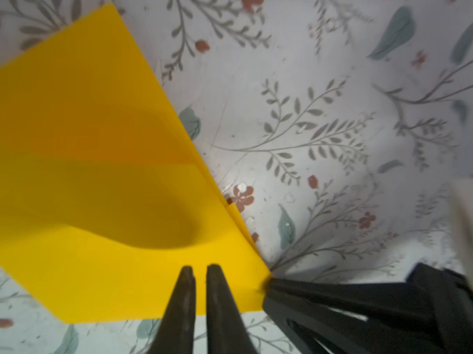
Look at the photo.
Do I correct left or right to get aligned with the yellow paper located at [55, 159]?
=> left
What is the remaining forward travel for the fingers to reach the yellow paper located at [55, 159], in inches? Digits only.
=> 1.0
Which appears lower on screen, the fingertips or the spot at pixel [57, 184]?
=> the fingertips
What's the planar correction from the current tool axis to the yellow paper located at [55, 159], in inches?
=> left 2.4, then up 1.5
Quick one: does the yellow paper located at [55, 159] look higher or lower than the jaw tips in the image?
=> higher
